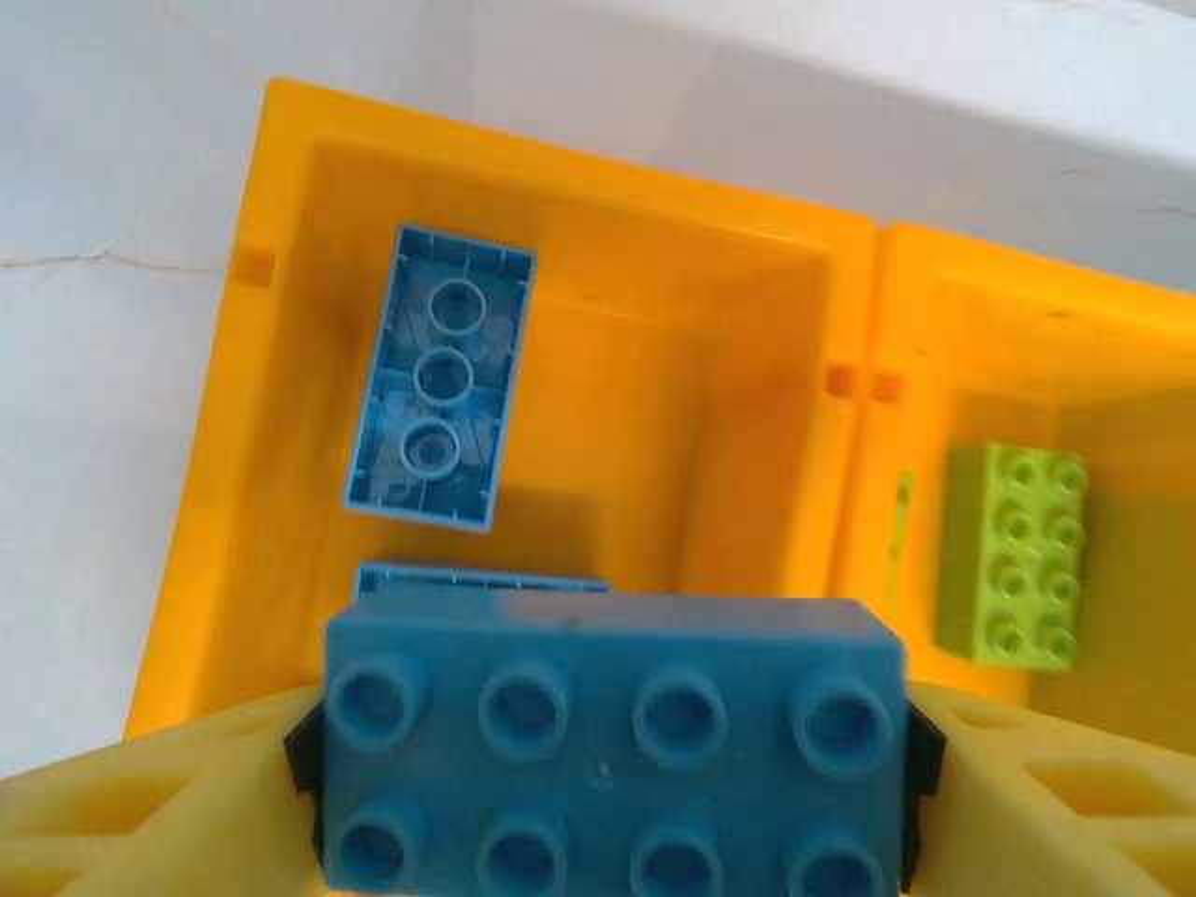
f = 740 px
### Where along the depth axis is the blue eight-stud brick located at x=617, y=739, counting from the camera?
About 77 mm.

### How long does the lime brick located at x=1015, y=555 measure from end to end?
About 64 mm.

